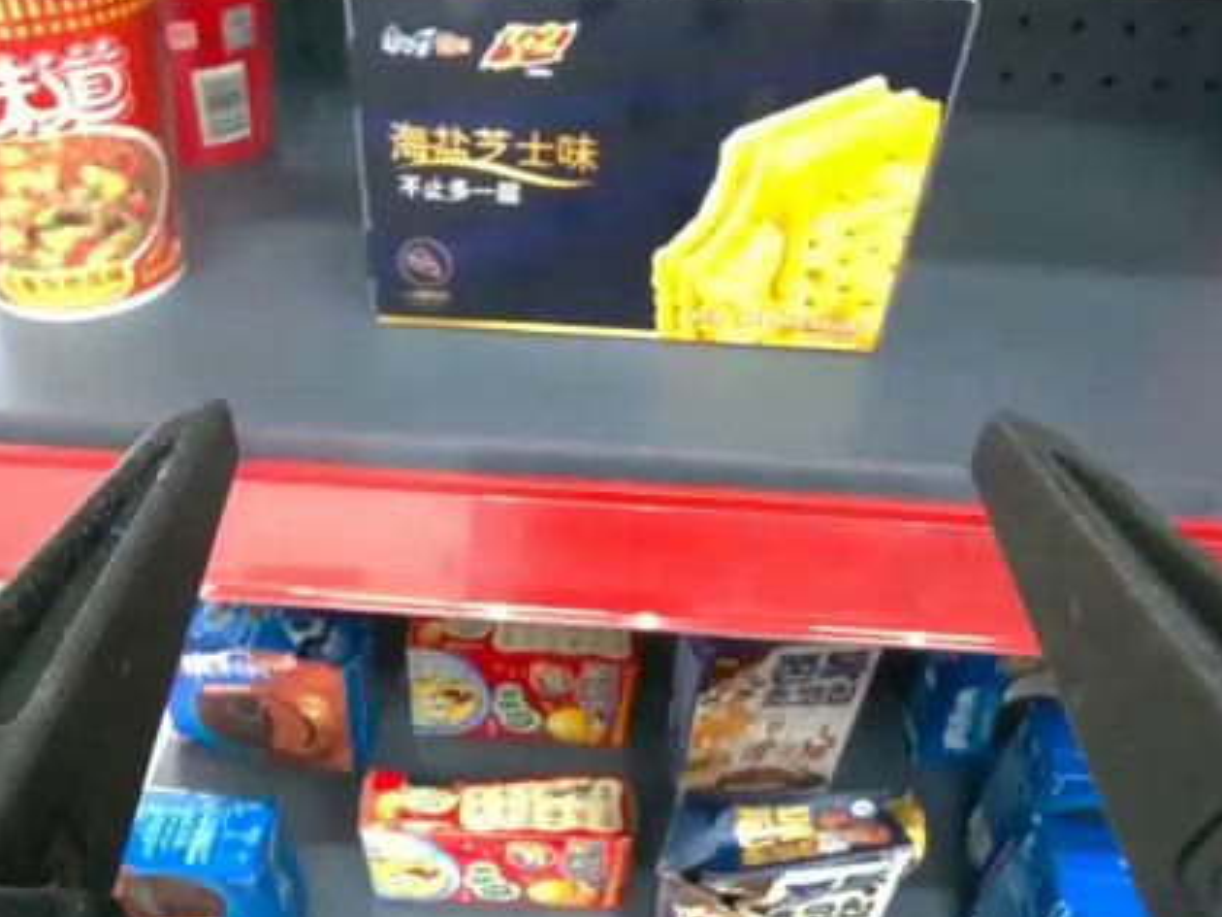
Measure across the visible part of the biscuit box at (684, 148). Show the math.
True span ≈ 14.9 cm
Opposite edges: (360, 134), (930, 160)
Span in the image = √((930 - 360)² + (160 - 134)²) = 571 px
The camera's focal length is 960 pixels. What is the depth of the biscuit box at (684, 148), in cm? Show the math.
Distance = focal length · true span / span in the image = 960 · 14.9 / 571 = 25.1 cm
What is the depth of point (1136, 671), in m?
0.092
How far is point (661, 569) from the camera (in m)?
0.242
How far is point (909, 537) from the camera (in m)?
0.232
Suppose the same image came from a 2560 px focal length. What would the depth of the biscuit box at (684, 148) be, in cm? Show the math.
Distance = focal length · true span / span in the image = 2560 · 14.9 / 571 = 66.8 cm
